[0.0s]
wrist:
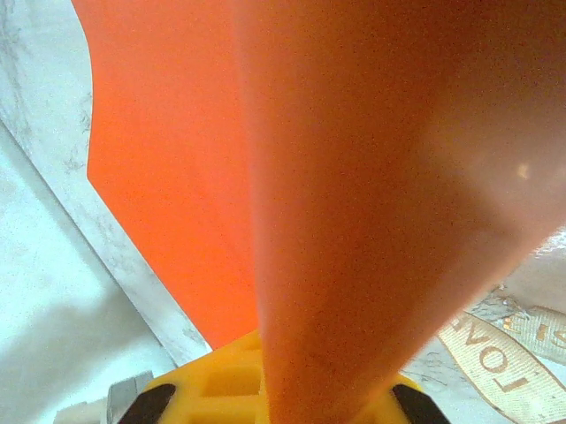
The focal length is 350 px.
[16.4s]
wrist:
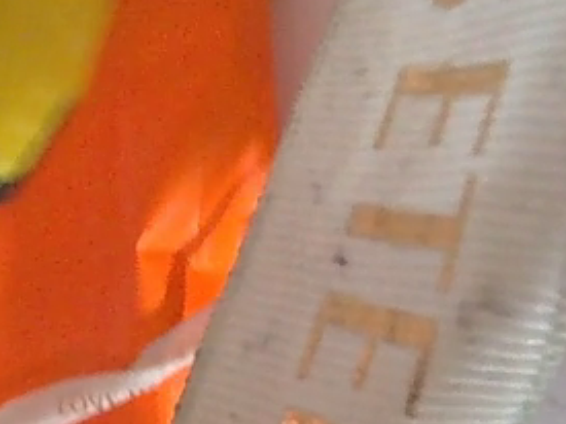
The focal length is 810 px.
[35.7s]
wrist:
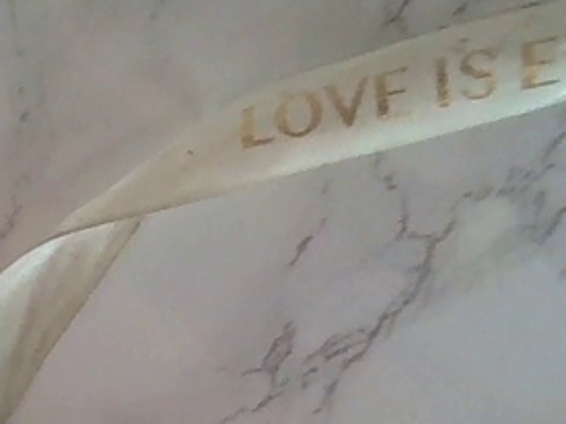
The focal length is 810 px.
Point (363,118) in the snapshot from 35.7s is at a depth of 16.8 cm.
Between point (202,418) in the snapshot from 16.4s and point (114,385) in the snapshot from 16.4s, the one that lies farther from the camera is point (114,385) in the snapshot from 16.4s.
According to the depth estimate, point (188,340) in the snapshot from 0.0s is 47.5 cm from the camera.
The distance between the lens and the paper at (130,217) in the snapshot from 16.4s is 33.2 cm.
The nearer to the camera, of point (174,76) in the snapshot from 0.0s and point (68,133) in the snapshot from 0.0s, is point (174,76) in the snapshot from 0.0s.
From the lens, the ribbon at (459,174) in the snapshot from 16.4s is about 5.8 cm away.
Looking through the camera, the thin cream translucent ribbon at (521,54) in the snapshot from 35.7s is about 16.3 cm away.
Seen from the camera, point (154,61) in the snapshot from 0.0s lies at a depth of 19.1 cm.
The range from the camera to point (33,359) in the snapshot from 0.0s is 55.2 cm.
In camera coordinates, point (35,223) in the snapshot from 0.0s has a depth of 59.7 cm.
